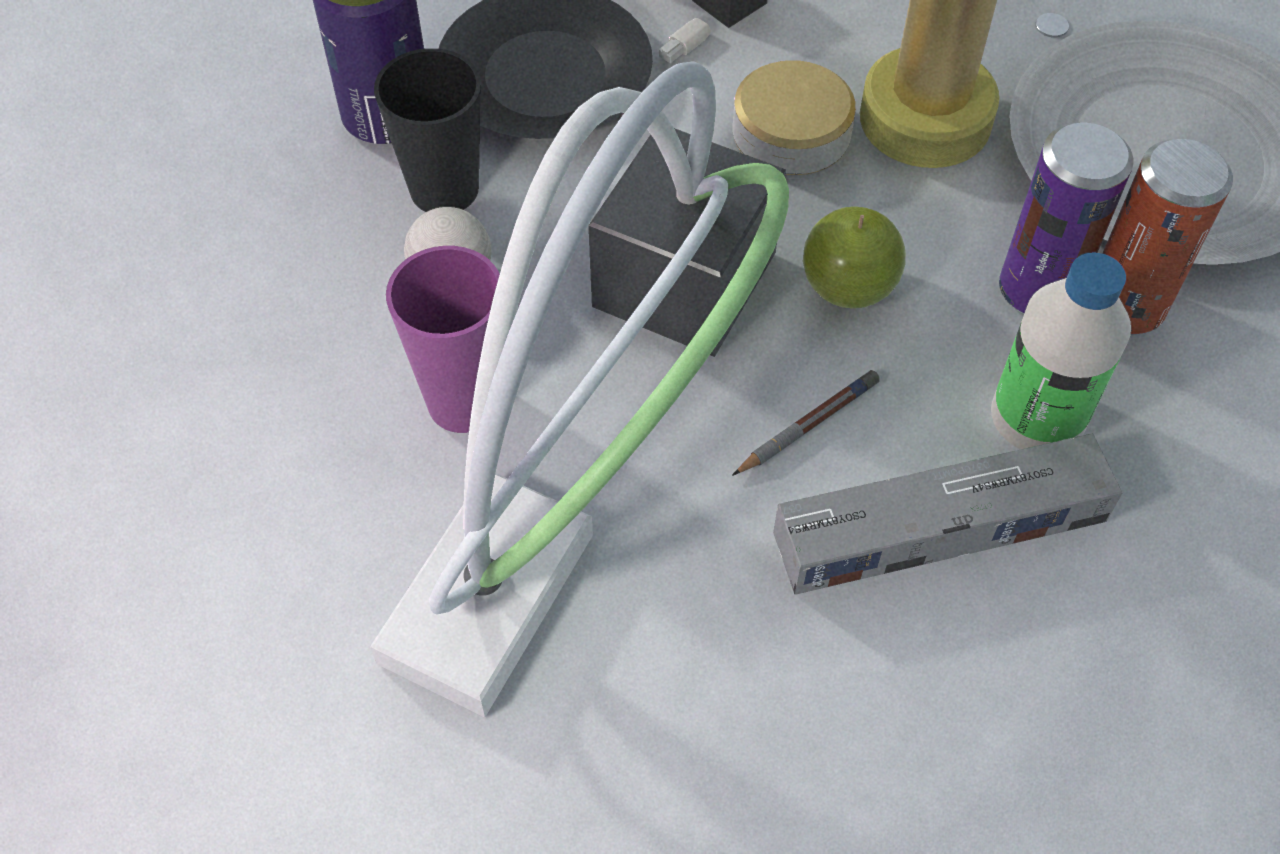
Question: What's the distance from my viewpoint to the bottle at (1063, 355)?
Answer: 827 mm

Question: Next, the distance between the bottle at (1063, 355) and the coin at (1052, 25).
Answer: 396 mm

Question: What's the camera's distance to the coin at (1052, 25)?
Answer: 1112 mm

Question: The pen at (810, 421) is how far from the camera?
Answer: 911 mm

